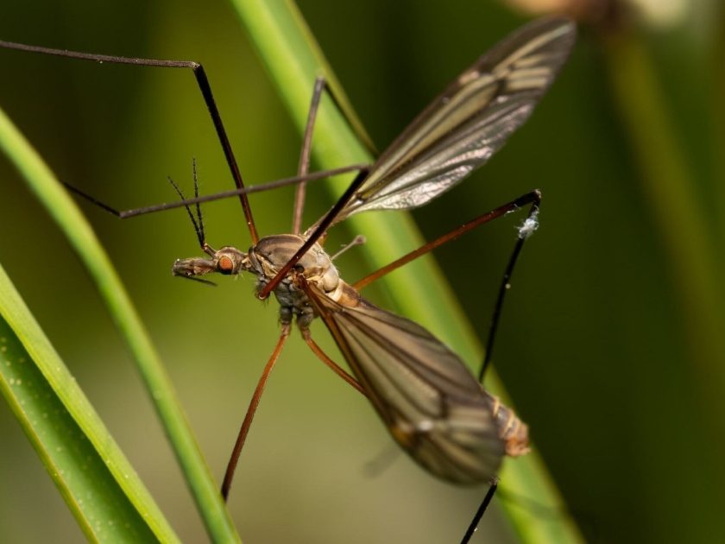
the crane fly at (x=385, y=336) camera depth (inches) = 2
